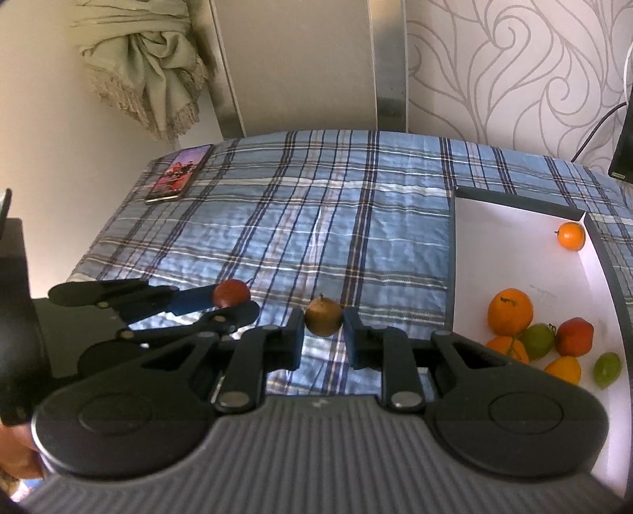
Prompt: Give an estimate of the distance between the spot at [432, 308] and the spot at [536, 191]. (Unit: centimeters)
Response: Somewhere around 25.4 cm.

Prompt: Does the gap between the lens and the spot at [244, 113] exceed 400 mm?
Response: yes

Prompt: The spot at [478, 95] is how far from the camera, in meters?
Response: Around 0.445 m.

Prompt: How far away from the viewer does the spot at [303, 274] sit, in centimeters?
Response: Close to 27.2 cm.

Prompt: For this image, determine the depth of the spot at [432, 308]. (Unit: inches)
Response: Close to 9.0 in.

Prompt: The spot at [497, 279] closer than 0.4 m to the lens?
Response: yes

